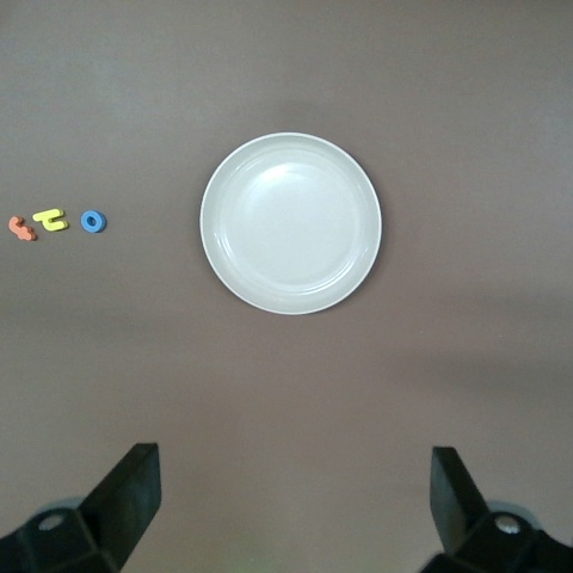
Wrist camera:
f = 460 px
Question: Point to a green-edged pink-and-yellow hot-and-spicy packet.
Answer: I'd need a view that shows the green-edged pink-and-yellow hot-and-spicy packet, and this one doesn't.

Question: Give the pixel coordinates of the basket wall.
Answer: The camera can't see the basket wall from here.

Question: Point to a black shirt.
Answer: I don't see any black shirt in this image.

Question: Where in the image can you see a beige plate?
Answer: x=289, y=223

